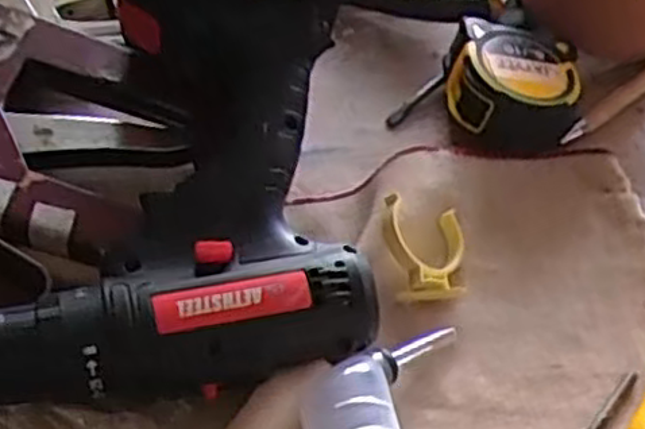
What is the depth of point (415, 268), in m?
0.40
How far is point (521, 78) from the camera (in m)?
0.45
